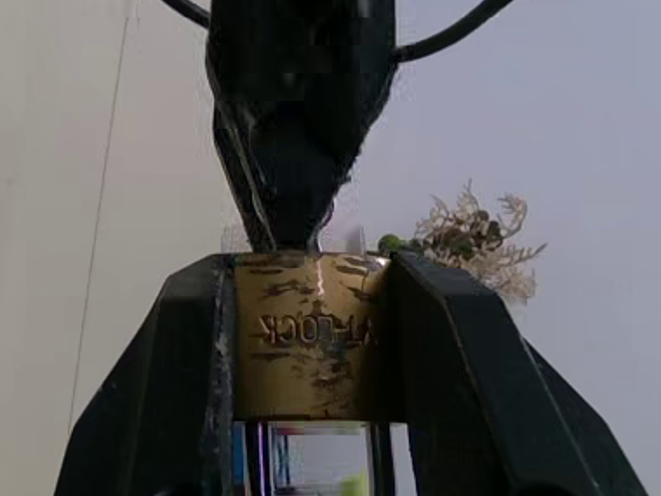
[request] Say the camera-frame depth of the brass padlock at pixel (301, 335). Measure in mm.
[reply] 92mm
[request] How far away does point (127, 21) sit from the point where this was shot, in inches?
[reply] 18.1in
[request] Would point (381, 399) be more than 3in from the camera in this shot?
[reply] Yes
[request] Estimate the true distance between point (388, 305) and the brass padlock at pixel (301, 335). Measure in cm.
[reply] 1.3cm
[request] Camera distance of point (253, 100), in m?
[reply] 0.095m
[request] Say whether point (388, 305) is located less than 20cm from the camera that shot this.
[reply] Yes
